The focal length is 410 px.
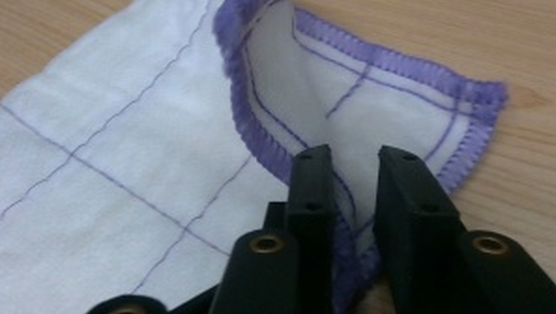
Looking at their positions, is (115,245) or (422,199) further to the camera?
(115,245)

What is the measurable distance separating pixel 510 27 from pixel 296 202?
4.63 inches

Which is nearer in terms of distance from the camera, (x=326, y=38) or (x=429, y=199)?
(x=429, y=199)

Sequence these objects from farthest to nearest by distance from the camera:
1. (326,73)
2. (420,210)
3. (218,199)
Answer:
1. (326,73)
2. (218,199)
3. (420,210)

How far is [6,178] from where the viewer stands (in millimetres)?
134

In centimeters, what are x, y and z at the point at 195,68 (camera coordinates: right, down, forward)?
(-2.8, -3.1, 14.4)

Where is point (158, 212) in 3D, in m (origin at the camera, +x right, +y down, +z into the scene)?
(-0.034, 0.016, 0.118)

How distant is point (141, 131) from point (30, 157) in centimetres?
3.6

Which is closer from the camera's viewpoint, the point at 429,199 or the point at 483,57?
the point at 429,199

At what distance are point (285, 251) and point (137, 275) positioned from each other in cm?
5.6

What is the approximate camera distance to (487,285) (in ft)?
0.187

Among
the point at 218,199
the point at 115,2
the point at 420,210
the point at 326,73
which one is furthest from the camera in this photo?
the point at 115,2

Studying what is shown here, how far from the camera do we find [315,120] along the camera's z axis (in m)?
0.115

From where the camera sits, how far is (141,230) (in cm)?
11.6

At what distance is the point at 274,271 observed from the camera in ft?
0.207

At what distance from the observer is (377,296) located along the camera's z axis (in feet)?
0.299

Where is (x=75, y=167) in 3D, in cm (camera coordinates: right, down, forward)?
(-6.2, 0.3, 13.1)

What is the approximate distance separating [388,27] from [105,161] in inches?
4.26

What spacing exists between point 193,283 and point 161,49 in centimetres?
9.3

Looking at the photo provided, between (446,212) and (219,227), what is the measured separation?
0.175ft

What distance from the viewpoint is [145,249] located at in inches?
4.44

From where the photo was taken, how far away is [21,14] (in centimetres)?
18.7

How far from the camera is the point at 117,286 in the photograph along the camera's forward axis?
10.2 centimetres
